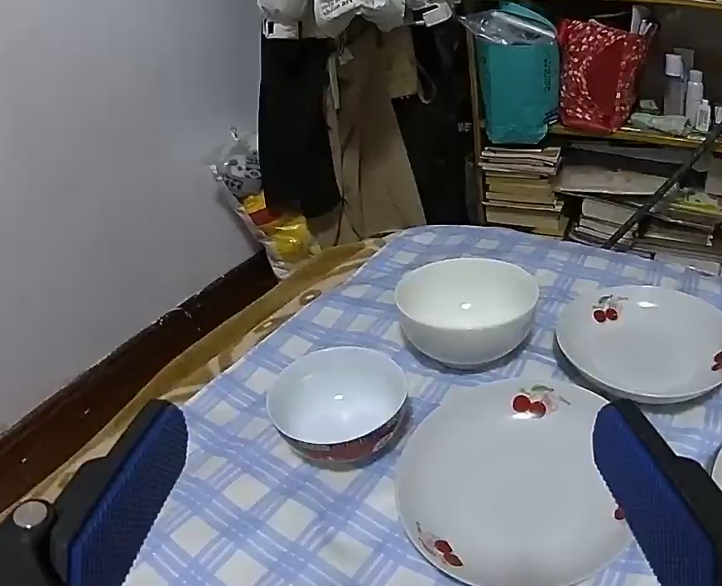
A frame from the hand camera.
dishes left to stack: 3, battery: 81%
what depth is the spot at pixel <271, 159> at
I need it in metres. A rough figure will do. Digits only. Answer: 1.19
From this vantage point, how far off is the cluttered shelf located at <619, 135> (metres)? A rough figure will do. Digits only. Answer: 1.01
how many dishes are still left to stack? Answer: There are 3 dishes left to stack.
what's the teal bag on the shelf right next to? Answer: It's next to a red patterned bag.
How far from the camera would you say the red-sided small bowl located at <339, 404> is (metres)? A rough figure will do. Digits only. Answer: 0.44
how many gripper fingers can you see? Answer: Two gripper fingers are visible.
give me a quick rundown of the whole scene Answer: Bowls and cherry-decorated plates sit on a checked cloth, with the two gripper fingers reaching in from the bottom corners. Behind them are hanging clothes, a plastic bag of stuff by the wall, and shelves packed with bags, bottles and stacks of books or papers.
